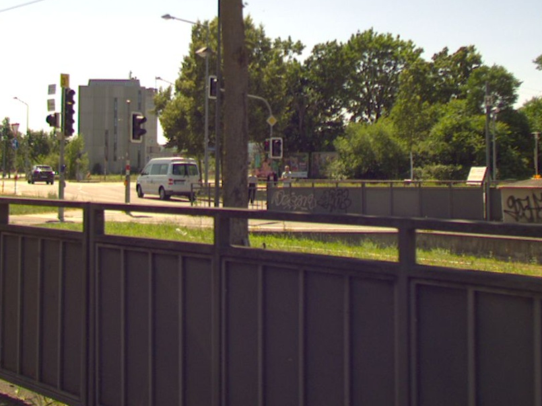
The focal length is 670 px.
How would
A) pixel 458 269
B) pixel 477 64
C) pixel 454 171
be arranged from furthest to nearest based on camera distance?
pixel 477 64, pixel 454 171, pixel 458 269

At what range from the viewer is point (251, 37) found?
4115cm

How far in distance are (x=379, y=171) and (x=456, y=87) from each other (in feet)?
48.9

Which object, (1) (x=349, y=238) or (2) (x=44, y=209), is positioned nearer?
(1) (x=349, y=238)

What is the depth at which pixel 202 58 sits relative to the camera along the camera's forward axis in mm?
40989

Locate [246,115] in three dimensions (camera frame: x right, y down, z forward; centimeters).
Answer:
(-153, -506, 3948)

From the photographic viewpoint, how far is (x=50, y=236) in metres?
13.2

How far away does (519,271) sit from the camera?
9.83 m

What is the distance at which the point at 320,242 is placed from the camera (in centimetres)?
1299

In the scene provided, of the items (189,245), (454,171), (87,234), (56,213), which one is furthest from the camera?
(454,171)

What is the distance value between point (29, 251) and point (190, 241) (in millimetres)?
3145

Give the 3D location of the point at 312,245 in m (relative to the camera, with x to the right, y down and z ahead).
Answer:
(0.77, 0.76, 13.02)

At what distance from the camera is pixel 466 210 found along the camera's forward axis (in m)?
14.8

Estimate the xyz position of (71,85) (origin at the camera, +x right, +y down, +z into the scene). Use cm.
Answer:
(-570, -324, 1859)

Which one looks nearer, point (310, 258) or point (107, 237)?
point (310, 258)

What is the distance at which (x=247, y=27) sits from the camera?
1654 inches

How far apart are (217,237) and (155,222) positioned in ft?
14.1

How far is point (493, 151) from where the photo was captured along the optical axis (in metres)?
64.5

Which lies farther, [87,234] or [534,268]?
[87,234]

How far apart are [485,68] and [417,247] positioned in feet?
230

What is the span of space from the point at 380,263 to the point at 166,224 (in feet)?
25.7

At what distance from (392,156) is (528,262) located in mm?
53943

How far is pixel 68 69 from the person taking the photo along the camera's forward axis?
61.8 ft
